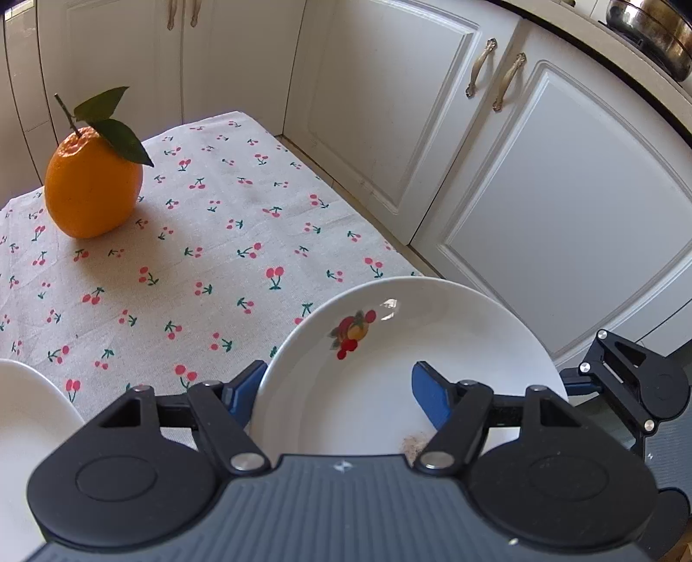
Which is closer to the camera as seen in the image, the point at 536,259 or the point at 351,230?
the point at 351,230

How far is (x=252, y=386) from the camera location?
12.0 cm

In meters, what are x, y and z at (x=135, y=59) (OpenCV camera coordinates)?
(-0.516, -0.573, 0.516)

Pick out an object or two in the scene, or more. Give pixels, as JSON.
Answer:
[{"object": "bowl", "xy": [26, 415]}]

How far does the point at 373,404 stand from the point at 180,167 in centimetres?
25.4

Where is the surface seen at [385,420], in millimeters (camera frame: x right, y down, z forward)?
(21, 65, 152)

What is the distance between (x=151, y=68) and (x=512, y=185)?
91.2cm

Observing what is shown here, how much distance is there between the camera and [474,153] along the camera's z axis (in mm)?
606

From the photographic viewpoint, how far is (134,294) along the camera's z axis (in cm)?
17.6

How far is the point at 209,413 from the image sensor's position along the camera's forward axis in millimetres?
77

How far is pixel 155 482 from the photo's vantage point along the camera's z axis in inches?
1.88

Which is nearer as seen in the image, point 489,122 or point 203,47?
point 489,122

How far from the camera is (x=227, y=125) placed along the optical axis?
303mm

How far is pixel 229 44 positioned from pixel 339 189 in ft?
1.901

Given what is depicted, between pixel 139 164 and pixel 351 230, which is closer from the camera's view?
pixel 139 164

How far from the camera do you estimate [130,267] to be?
185 millimetres

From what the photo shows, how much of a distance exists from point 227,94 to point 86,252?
854mm

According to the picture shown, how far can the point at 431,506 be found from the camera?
0.046 metres
